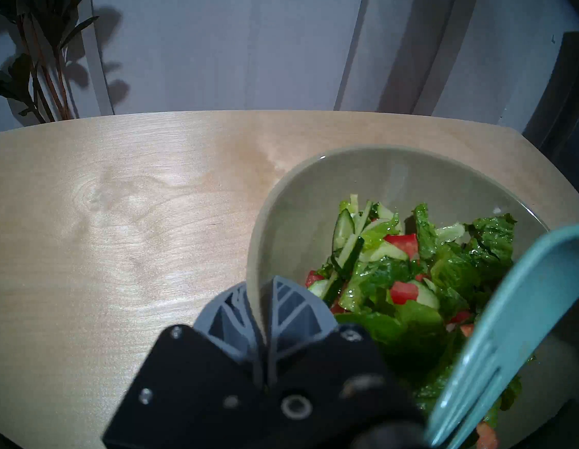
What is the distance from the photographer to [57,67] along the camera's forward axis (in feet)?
2.608

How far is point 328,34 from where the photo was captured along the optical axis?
1.149 meters

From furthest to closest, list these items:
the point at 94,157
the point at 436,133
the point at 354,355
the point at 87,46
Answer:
the point at 87,46
the point at 436,133
the point at 94,157
the point at 354,355

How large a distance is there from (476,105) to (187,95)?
2.050 metres

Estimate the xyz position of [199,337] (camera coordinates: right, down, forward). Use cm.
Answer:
(-2.6, 3.4, 7.1)

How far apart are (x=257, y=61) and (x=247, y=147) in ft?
3.959

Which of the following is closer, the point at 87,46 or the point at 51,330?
the point at 51,330

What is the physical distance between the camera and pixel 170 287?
18.6 centimetres

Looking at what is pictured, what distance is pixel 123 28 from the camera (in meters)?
0.959

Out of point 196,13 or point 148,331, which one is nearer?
point 148,331

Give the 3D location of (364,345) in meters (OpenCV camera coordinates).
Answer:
(0.021, 0.034, 0.070)

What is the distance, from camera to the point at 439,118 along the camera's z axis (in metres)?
0.504

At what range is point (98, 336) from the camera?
152 millimetres

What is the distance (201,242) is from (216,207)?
44mm

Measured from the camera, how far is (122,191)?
0.239 m

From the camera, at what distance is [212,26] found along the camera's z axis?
3.573 feet

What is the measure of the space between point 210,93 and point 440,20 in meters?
1.556

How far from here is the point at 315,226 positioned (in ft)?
0.553

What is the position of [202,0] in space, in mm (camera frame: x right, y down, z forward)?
(-405, -1072, 985)

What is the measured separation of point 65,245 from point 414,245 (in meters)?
0.281

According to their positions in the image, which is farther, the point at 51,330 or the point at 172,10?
the point at 172,10

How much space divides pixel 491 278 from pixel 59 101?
1.462 metres

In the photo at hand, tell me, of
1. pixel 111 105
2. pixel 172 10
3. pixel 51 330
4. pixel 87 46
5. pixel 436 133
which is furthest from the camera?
pixel 111 105
